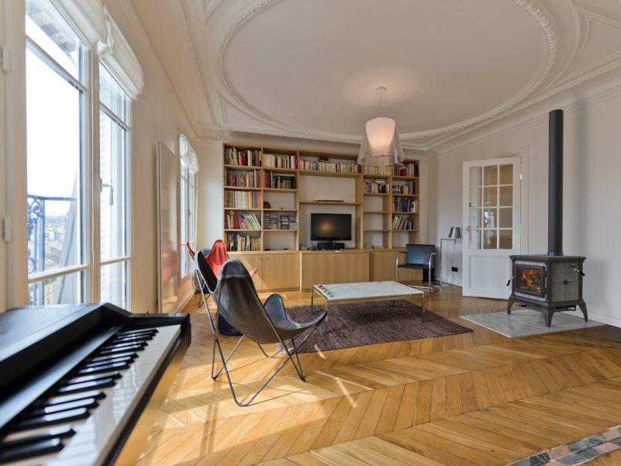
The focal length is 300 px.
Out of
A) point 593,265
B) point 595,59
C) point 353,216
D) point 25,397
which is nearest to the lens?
point 25,397

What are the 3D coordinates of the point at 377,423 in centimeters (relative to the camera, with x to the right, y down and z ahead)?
(36, 101, 155)

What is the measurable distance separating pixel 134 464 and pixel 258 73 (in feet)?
10.4

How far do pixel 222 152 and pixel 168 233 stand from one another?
2.35 metres

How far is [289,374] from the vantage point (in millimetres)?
2100

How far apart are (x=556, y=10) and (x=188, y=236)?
181 inches

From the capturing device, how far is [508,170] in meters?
4.20

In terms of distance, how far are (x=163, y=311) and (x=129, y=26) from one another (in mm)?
2195

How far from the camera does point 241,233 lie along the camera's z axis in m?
5.22

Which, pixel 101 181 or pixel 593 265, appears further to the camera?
pixel 593 265

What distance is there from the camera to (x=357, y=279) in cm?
509

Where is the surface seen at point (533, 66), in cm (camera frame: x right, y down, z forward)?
(215, -160, 275)

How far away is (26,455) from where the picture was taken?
43cm

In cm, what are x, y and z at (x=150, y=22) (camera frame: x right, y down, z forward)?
(-118, -156, 224)

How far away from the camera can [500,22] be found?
7.09ft

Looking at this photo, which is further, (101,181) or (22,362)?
(101,181)

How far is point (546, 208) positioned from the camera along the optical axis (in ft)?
12.4

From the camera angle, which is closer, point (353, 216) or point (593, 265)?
point (593, 265)

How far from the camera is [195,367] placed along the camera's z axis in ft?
7.35

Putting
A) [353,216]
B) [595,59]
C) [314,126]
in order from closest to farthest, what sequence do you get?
[595,59]
[314,126]
[353,216]

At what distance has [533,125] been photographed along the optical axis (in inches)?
153

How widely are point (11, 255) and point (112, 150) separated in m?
1.22

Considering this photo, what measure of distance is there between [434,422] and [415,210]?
15.2 ft
